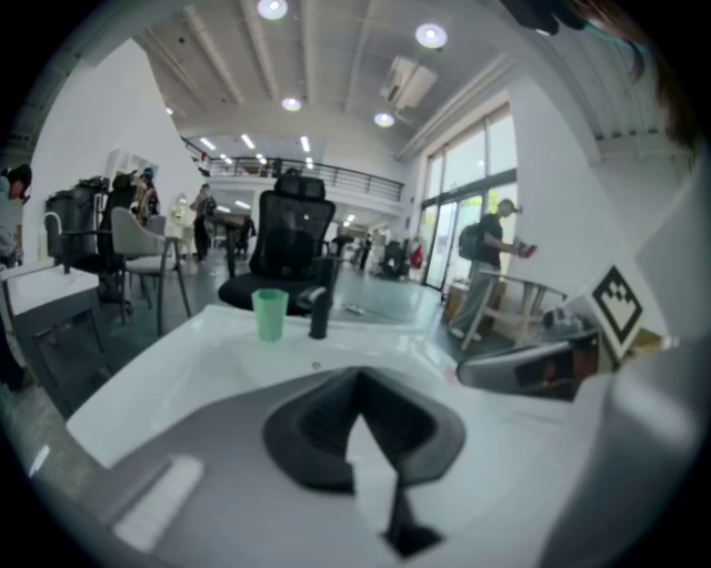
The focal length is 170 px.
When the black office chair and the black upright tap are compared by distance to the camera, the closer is the black upright tap.
